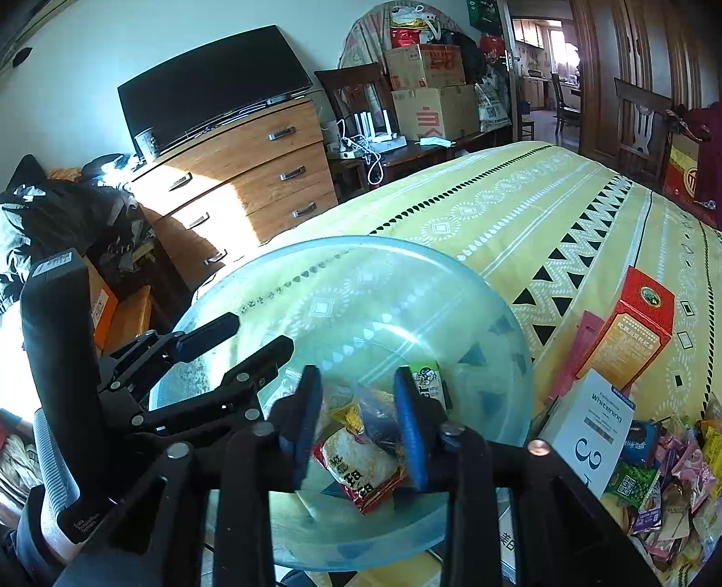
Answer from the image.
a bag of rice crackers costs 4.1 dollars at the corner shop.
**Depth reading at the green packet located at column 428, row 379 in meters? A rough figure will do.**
0.30 metres

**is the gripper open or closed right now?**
the gripper is open, with a gap between its two fingers.

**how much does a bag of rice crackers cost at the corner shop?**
4.1 dollars

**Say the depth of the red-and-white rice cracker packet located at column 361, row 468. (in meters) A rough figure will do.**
0.24 metres

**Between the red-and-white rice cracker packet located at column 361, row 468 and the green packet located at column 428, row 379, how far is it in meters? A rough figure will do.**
0.12 metres

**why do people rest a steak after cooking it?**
resting lets the juices settle so less runs out when you cut it.

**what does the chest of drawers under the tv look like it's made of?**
wood

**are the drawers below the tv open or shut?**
the drawers are all shut.

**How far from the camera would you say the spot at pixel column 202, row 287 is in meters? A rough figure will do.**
0.55 metres

